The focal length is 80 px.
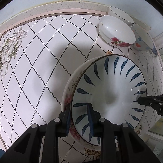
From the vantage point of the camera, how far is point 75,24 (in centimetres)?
22.9

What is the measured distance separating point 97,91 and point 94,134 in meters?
0.109

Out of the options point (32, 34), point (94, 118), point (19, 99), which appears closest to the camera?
point (94, 118)

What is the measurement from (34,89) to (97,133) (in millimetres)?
179

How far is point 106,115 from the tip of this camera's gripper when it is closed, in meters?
0.085

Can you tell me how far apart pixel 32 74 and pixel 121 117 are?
10.44 inches

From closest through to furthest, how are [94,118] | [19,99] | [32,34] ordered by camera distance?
[94,118] → [19,99] → [32,34]

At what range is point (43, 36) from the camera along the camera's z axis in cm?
20.2

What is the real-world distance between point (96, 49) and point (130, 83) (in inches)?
5.47

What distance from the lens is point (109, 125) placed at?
66 millimetres

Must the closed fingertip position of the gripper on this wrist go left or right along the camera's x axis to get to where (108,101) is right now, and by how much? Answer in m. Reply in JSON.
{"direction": "right", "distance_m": 0.072}

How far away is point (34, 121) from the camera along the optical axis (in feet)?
0.506

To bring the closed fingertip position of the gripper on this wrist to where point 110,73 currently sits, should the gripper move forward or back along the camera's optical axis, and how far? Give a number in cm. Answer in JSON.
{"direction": "forward", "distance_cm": 4.0}

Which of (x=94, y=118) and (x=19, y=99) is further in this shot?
(x=19, y=99)

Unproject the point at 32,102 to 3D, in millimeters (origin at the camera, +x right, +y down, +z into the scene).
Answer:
(-126, 52, 163)

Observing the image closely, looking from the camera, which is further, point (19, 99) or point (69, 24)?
point (69, 24)

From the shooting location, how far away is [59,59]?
197 mm

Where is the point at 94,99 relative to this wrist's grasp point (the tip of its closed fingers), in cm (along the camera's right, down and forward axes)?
(3.4, -0.1, 3.5)

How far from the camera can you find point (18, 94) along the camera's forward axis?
15.9 cm

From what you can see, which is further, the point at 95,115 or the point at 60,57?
the point at 60,57

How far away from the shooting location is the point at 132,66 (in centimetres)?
15.0

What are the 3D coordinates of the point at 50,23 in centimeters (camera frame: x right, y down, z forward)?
(-11.8, -23.0, 21.7)

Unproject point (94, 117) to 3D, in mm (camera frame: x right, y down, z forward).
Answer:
(17, 43, 85)

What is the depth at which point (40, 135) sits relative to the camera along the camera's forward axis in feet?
0.196

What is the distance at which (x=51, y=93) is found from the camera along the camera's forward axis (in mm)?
177

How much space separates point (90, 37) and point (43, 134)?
274 mm

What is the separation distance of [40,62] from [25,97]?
10.4 centimetres
